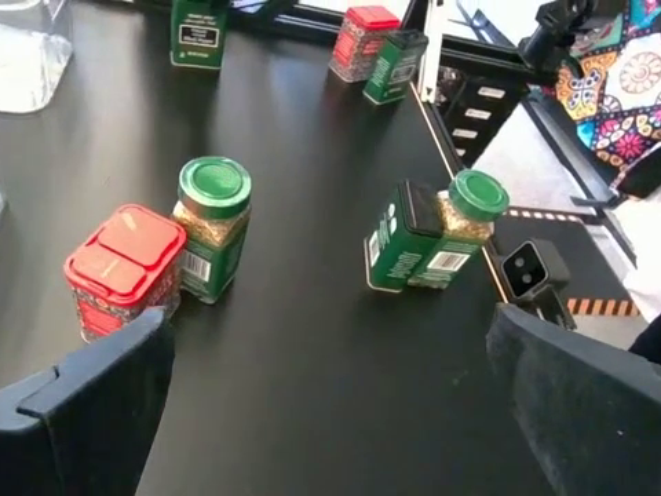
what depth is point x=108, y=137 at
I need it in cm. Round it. Somewhere near 41 centimetres.
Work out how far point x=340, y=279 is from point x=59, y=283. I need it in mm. 221 millimetres
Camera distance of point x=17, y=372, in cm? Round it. 26 centimetres or so.
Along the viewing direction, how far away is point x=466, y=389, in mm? It's roughly 360 millimetres from the lens.
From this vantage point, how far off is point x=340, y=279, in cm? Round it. That's 39 centimetres.
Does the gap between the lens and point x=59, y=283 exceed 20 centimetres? yes
